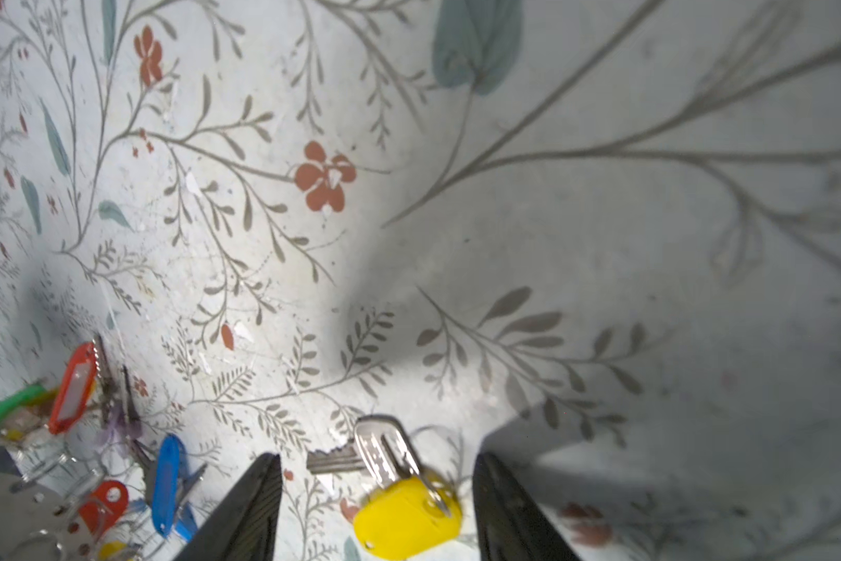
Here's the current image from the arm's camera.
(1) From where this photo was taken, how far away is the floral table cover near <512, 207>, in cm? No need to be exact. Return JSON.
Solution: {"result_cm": 7}
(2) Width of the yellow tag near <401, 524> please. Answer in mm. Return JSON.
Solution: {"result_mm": 23}
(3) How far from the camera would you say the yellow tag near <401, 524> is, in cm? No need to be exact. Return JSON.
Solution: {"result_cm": 11}
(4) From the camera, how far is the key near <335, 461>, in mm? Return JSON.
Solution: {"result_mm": 128}
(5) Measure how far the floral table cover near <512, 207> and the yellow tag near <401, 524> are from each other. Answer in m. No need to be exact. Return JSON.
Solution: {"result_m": 0.10}
